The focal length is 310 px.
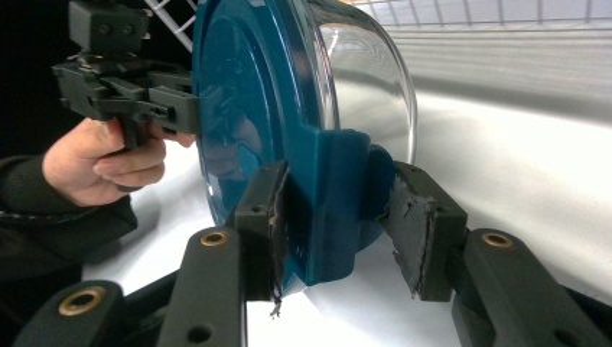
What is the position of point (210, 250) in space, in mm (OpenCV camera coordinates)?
(-19, 16, 63)

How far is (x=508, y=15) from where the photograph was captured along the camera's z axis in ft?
0.76

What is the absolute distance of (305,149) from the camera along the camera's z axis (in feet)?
0.28

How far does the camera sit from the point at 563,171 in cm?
14.8

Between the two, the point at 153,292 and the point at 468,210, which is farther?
the point at 468,210

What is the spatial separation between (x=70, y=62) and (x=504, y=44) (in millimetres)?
323

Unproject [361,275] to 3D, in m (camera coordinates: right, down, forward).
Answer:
(0.033, 0.060, 0.185)

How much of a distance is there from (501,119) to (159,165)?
0.905 ft

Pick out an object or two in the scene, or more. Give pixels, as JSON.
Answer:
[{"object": "lid", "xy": [246, 109]}]

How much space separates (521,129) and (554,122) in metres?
0.01

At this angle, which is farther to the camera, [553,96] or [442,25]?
[442,25]

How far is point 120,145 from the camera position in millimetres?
247

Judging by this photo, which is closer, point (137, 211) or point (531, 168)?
point (531, 168)

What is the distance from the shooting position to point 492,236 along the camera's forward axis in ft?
0.23

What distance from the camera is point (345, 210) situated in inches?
3.50

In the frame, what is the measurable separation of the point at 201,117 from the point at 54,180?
18.5cm

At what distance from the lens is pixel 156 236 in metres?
0.33

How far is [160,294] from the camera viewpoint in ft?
0.21
